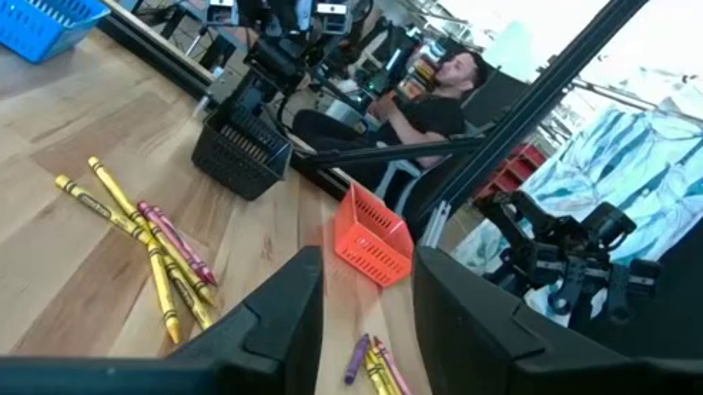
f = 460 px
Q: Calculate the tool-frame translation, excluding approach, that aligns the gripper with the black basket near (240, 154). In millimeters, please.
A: Aligning the claw with the black basket near (240, 154) in the tool frame takes 116 millimeters to the left and 88 millimeters down.
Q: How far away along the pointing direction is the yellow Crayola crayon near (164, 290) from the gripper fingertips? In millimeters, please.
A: Estimated 198 millimeters.
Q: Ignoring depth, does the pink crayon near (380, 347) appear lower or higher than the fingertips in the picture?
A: In the picture, the pink crayon near (380, 347) appears lower than the fingertips.
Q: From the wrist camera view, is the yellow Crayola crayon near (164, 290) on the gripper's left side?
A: yes
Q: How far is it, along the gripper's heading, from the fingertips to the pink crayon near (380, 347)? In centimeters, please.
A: 30.1 centimeters in the pointing direction.
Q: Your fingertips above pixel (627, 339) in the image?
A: Yes.
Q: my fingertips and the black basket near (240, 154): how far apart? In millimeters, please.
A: 437 millimeters from the fingertips.
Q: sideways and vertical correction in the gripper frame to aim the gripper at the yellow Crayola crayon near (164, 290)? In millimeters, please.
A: Move the gripper 135 millimeters to the left and 132 millimeters down.
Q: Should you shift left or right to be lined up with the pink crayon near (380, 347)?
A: I'd say right.
